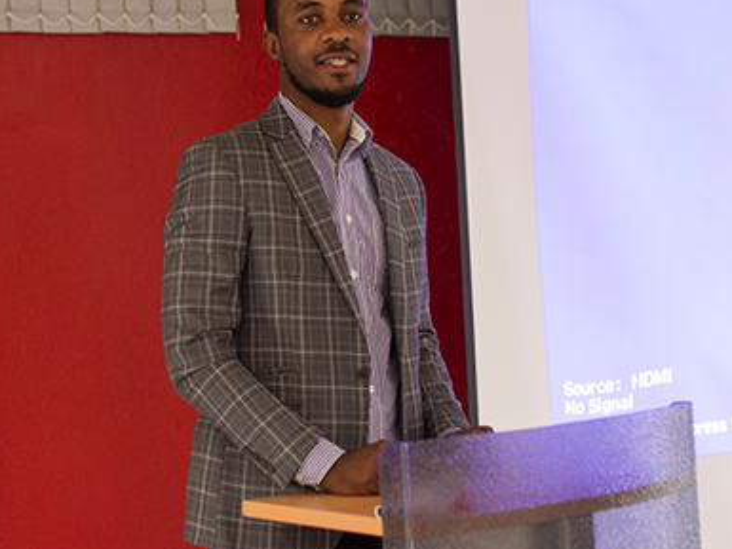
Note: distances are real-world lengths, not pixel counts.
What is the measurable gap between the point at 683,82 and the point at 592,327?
70 centimetres

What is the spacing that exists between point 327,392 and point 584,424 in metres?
0.49

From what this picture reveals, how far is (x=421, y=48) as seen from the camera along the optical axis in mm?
2988

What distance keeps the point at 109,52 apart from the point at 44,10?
19cm

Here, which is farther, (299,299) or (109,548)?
(109,548)

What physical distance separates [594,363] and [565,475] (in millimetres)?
1556

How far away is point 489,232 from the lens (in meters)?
2.47

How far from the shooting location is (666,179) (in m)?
2.65

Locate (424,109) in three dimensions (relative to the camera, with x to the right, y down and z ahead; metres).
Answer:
(0.17, -0.49, 2.98)

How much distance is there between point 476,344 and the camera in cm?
245

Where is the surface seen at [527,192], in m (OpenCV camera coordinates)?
(0.40, -0.20, 2.50)

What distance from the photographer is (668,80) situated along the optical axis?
8.73ft

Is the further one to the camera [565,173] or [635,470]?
[565,173]

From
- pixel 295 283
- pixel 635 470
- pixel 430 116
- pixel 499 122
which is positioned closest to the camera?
pixel 635 470

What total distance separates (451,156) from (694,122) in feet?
2.28

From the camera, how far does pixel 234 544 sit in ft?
4.55

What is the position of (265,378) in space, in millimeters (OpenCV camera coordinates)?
(-143, 149, 1432)

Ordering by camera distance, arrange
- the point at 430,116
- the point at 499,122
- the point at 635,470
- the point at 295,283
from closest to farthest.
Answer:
the point at 635,470
the point at 295,283
the point at 499,122
the point at 430,116

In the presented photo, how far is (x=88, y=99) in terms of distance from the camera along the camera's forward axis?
2.65m

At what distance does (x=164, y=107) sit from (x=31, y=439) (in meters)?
0.94

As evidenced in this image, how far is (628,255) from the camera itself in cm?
258

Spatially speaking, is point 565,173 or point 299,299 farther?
point 565,173

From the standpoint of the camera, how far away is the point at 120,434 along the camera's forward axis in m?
2.63
